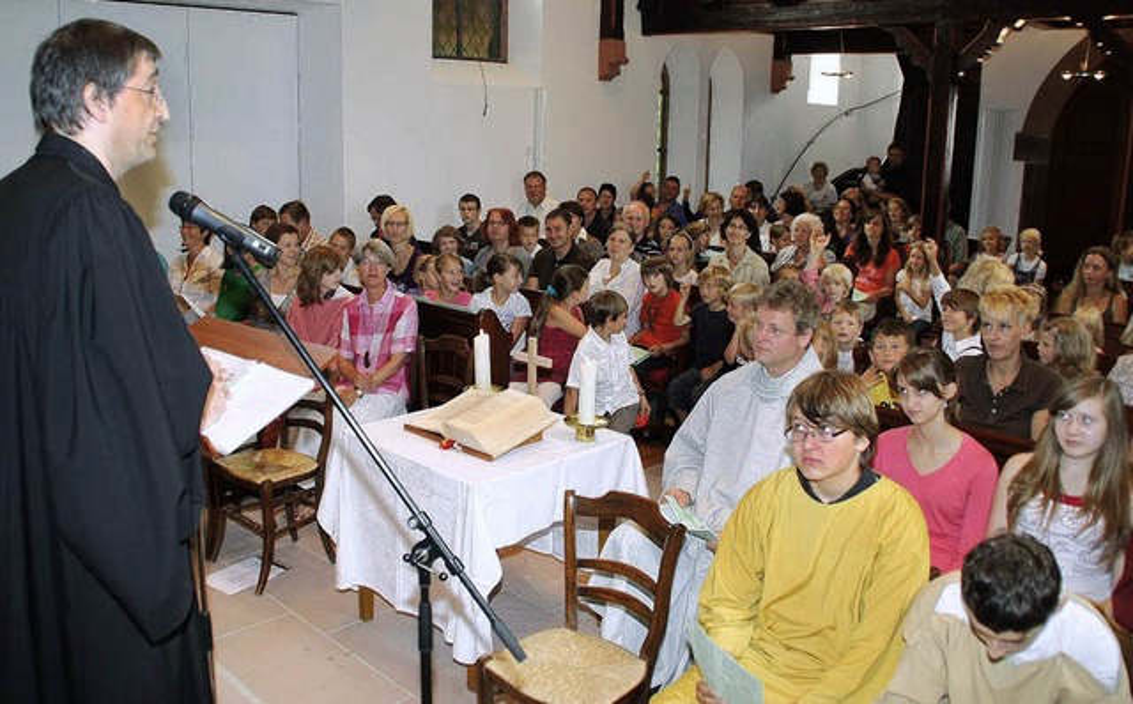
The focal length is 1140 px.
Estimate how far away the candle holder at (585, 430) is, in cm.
419.1
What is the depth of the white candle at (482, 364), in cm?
443.0
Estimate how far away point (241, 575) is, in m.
4.973
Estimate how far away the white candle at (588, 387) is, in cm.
413.7
